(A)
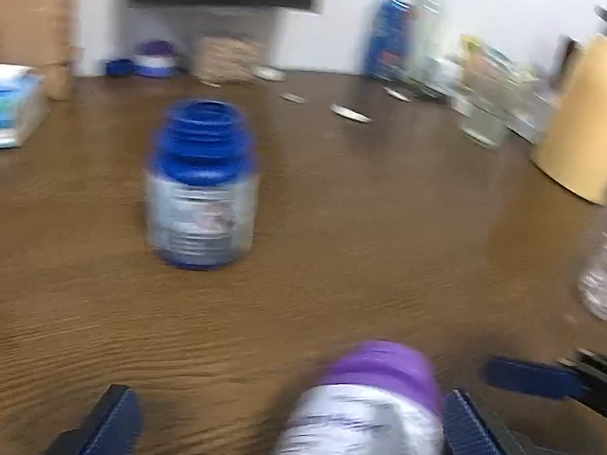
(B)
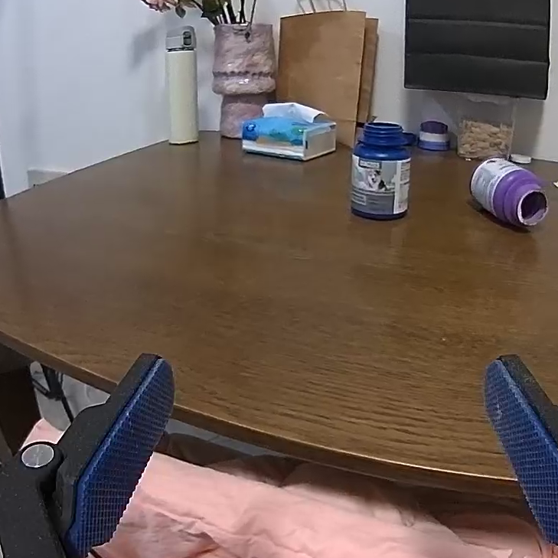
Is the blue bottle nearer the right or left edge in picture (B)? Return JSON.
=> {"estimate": "right"}
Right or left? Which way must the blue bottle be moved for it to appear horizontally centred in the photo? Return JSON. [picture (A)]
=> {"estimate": "right"}
